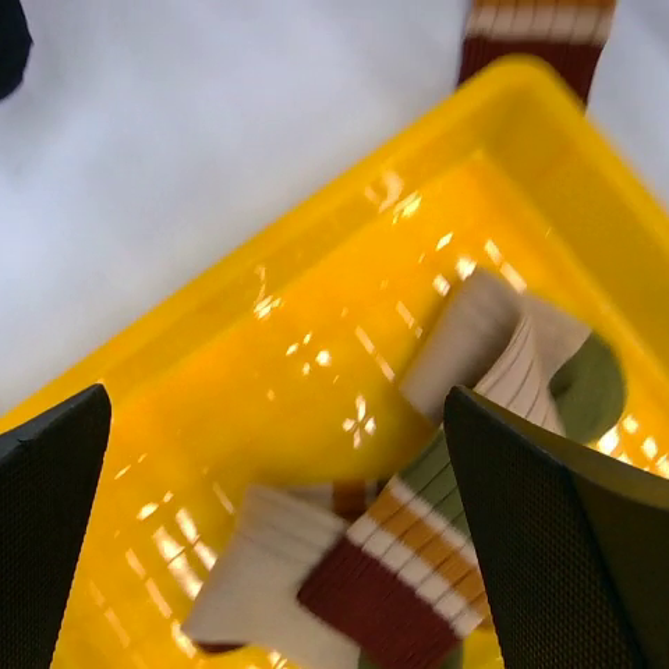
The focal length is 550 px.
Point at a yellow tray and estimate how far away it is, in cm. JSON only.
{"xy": [257, 375], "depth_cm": 29.2}
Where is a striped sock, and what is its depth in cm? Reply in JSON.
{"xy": [560, 31], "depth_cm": 28.5}
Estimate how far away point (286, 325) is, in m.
0.294
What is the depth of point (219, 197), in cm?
30.8
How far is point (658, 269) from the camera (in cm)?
24.0
